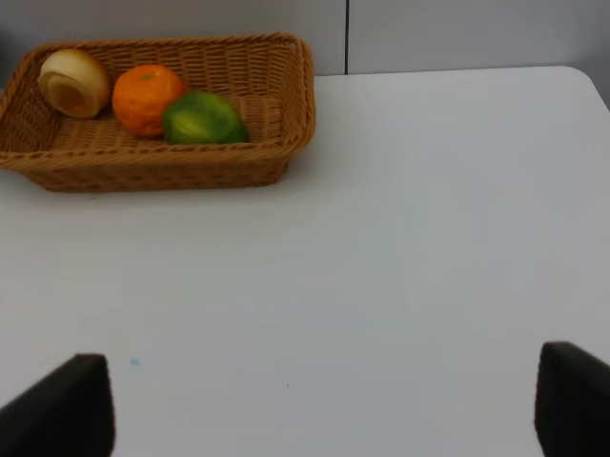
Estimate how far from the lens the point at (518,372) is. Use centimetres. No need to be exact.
41
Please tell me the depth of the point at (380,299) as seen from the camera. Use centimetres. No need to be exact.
45
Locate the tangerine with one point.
(144,96)
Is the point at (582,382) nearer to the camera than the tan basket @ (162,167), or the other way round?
point at (582,382)
